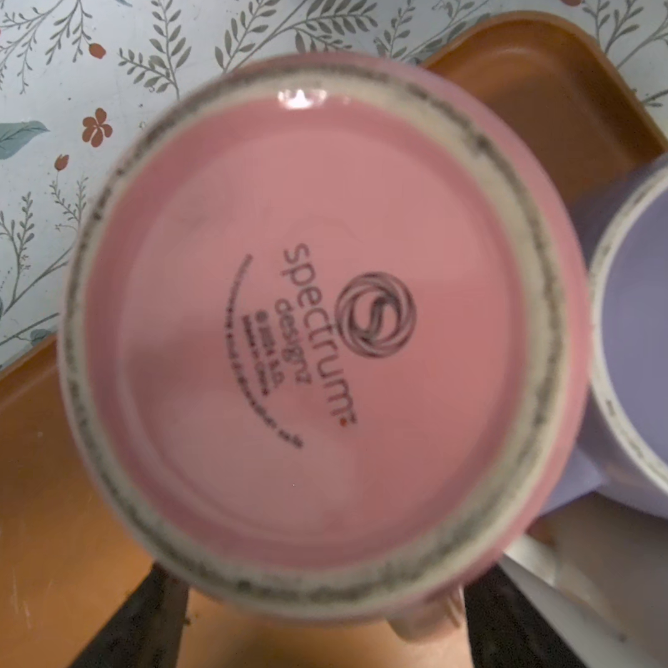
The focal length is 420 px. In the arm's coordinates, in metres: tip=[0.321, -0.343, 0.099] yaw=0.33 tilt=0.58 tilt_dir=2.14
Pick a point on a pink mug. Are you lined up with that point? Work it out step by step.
Pink mug: at (308, 321)
Spot straight below the gripper: (349, 484)
Error right in the picture ≈ 0.002 m
Error up in the picture ≈ 0.050 m
Picture right, in the arm's axes = (cos(yaw), sin(yaw)) = (cos(0.33), sin(0.33)) = (0.946, 0.324)
Picture up, in the arm's axes = (-sin(yaw), cos(yaw)) = (-0.324, 0.946)
Move = error right * picture right + error up * picture up = 0.002 * (0.946, 0.324) + 0.050 * (-0.324, 0.946) = (-0.014, 0.048) m
Goal = tip + move = (0.321, -0.343) + (-0.014, 0.048) = (0.307, -0.295) m
Distance to move = sqrt((-0.014)^2 + 0.048^2) = 0.050 m
Lined up (within 0.02 m)? 0.050 >= 0.02, so no
